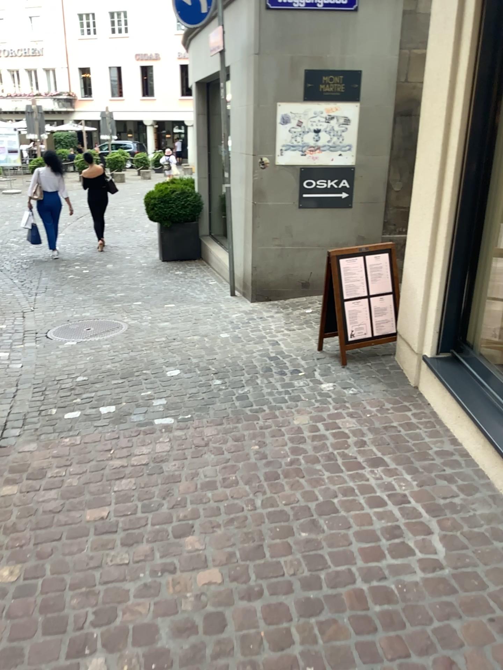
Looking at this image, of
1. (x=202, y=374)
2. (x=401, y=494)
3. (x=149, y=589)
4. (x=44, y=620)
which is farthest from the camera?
(x=202, y=374)

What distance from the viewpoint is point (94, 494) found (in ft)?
8.62

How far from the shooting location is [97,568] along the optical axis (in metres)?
2.13

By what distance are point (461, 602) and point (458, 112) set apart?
2.48 m

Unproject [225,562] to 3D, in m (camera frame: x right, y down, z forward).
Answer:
(-0.10, 0.91, 2.14)

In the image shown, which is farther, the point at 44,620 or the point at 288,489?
the point at 288,489

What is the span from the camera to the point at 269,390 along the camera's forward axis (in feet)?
12.3

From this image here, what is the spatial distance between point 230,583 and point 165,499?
25.4 inches

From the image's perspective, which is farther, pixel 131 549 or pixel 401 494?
pixel 401 494

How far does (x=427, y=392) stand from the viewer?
137 inches

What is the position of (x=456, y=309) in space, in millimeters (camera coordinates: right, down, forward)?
(1247, -114, 3377)

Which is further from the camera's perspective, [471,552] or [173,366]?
[173,366]

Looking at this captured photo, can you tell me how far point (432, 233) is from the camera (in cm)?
348

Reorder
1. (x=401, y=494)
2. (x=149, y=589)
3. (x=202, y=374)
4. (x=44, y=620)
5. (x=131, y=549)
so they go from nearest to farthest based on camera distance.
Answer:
1. (x=44, y=620)
2. (x=149, y=589)
3. (x=131, y=549)
4. (x=401, y=494)
5. (x=202, y=374)

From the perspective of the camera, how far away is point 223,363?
4199mm

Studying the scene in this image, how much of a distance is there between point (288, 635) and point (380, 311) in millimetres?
2788

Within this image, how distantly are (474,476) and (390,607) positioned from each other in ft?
3.25

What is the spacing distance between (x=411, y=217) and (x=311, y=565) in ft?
7.99

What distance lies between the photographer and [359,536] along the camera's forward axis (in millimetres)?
2246

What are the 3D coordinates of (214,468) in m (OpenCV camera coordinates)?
(-0.18, 0.72, 2.82)

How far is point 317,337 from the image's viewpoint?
14.3 feet

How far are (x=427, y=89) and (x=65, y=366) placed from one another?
10.5 feet

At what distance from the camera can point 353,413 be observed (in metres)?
3.37
